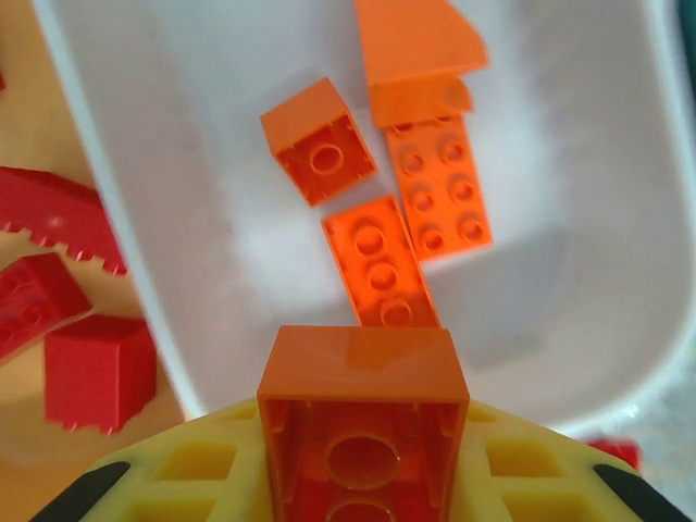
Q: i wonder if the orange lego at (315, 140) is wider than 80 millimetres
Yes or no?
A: no
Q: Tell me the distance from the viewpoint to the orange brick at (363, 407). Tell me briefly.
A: Depth: 71 millimetres.
